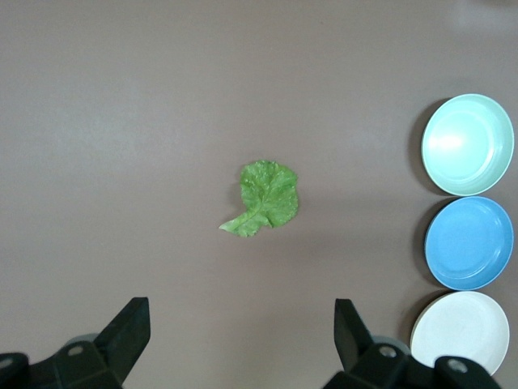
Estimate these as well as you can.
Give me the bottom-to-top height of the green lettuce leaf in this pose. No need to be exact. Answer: 2 cm
